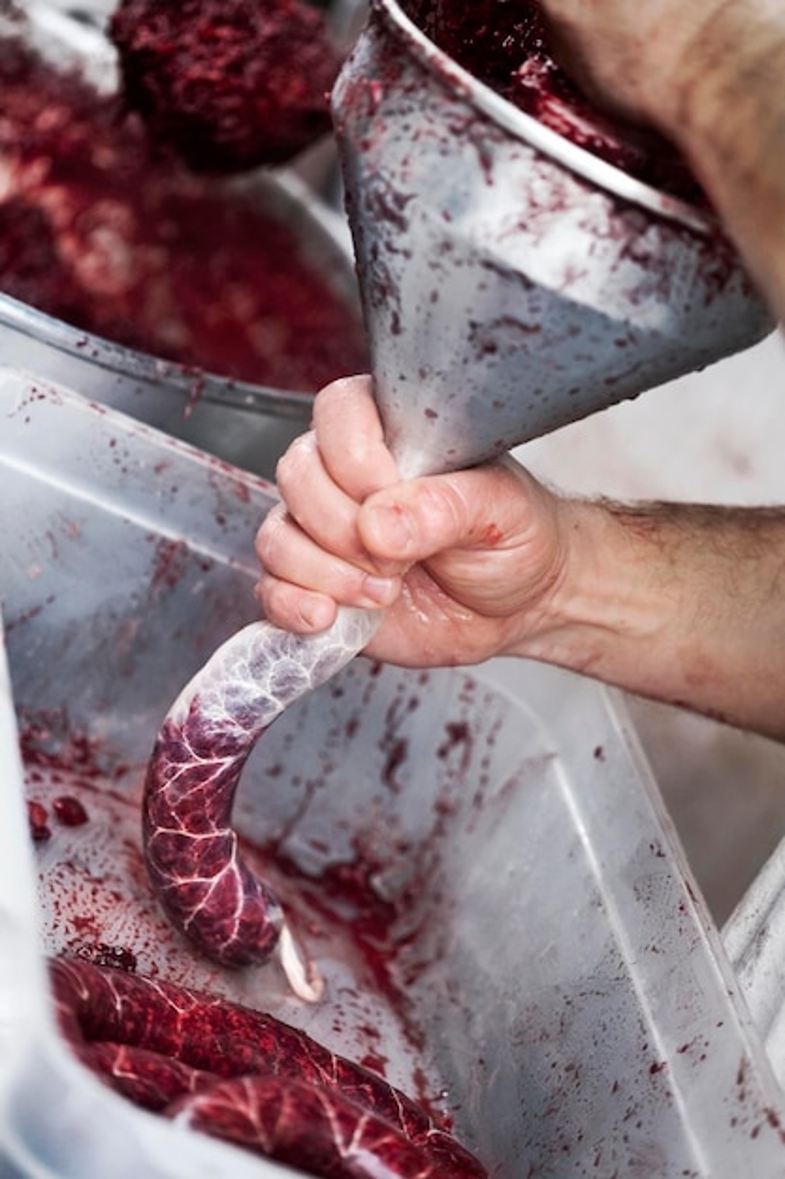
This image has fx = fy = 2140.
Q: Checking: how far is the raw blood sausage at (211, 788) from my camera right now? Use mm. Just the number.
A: 874
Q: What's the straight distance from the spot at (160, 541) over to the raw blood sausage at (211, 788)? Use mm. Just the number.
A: 162
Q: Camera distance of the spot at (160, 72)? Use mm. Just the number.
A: 1125
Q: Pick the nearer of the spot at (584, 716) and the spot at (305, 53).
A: spot at (584, 716)
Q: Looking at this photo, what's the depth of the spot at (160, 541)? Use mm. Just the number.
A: 993
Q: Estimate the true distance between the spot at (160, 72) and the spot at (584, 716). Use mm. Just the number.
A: 414
